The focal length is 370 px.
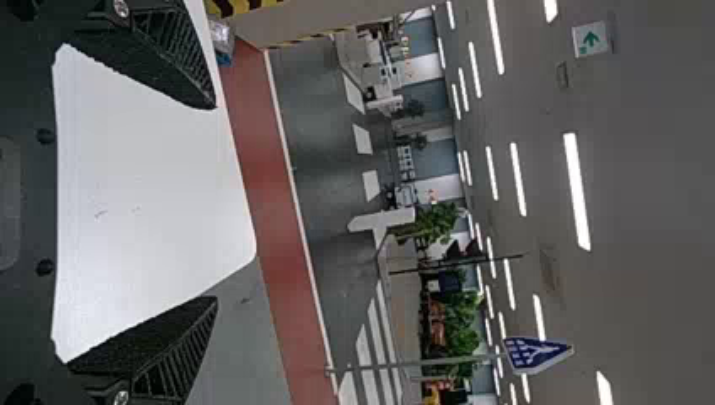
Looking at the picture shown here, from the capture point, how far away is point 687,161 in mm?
2194

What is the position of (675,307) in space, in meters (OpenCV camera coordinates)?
(2.209, 0.757, 2.566)

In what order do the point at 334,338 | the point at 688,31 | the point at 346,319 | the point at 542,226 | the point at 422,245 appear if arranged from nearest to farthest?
the point at 688,31 < the point at 334,338 < the point at 346,319 < the point at 542,226 < the point at 422,245

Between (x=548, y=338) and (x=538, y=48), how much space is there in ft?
15.189

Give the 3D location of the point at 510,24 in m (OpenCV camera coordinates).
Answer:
(2.120, -2.543, 5.239)

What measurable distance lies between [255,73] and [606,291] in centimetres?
386.2

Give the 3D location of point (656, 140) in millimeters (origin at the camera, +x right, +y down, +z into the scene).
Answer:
(1968, -402, 2429)

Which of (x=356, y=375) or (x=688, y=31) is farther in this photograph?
(x=356, y=375)

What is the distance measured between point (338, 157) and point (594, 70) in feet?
10.180

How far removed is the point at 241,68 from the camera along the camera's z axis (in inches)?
104.25

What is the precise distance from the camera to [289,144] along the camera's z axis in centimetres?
333.9

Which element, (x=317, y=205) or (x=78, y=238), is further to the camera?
(x=317, y=205)

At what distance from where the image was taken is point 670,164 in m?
2.345

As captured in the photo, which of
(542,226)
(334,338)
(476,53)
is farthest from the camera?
(476,53)

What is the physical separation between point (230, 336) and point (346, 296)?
7.951 ft

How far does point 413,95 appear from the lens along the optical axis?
10.450 m

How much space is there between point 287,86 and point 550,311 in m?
5.101

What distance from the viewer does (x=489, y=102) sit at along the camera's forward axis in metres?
7.555

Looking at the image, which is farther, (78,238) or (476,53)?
(476,53)

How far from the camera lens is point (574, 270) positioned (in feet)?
14.486

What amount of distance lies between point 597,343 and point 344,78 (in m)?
5.602

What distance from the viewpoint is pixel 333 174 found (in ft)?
15.461

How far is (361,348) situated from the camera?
14.810ft
